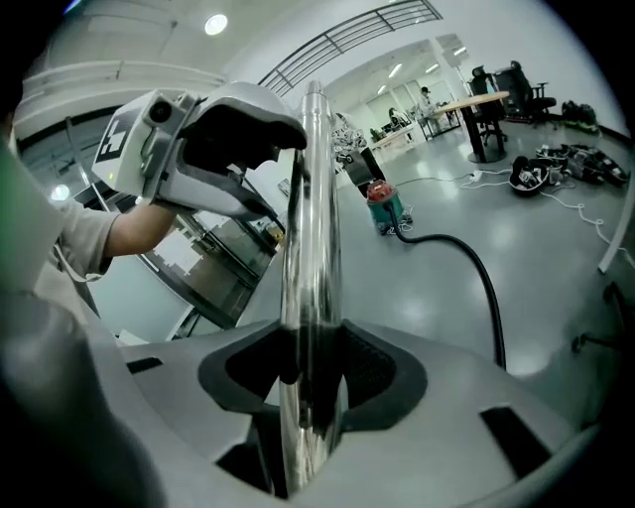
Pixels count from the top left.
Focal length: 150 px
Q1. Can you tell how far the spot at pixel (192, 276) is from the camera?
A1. 168cm.

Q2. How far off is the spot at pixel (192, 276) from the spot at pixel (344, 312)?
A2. 195cm.

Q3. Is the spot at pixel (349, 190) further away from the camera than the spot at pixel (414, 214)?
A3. Yes.

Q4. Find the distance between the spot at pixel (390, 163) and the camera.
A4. 309cm.

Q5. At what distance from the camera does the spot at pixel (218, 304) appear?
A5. 184cm.

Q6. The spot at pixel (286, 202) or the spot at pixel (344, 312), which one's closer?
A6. The spot at pixel (344, 312).

